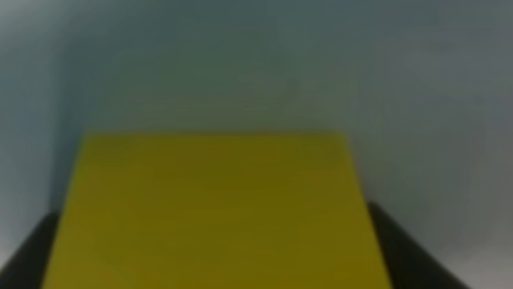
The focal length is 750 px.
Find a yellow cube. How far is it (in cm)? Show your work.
Position in the image: (214, 241)
Opposite edges: (54, 241), (377, 241)
Span in the image = 377 − 54 = 323 px
Physical span ≈ 4.0 cm
Depth = focal length × physical span ÷ span in the image = 750 × 4.0 ÷ 323 = 9.3 cm
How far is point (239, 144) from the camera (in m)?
0.112
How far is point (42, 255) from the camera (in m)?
0.098
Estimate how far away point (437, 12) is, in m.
0.108
